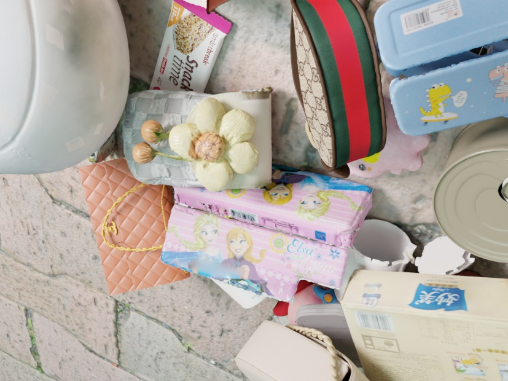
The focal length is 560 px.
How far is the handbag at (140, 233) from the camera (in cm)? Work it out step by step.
Edges: (119, 158), (148, 287)
True size across the view ≈ 17.5 cm
Size in pixels = √((148 − 119)² + (287 − 158)²) = 132 px
Distance from the camera = focal length × true size ÷ size in pixels = 560 × 17.5 ÷ 132 = 74.2 cm
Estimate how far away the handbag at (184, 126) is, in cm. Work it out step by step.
Edges: (122, 139), (271, 139)
True size across the view ≈ 16.1 cm
Size in pixels = 271 − 122 = 149 px
Distance from the camera = focal length × true size ÷ size in pixels = 560 × 16.1 ÷ 149 = 60.5 cm
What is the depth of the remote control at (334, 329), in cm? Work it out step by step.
Edges: (295, 320), (360, 363)
True size across the view ≈ 9.8 cm
Size in pixels = √((360 − 295)² + (363 − 320)²) = 78 px
Distance from the camera = focal length × true size ÷ size in pixels = 560 × 9.8 ÷ 78 = 70.4 cm
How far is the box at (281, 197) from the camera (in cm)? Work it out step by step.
Edges: (216, 282), (370, 204)
True size across the view ≈ 19.7 cm
Size in pixels = √((370 − 216)² + (282 − 204)²) = 173 px
Distance from the camera = focal length × true size ÷ size in pixels = 560 × 19.7 ÷ 173 = 63.8 cm
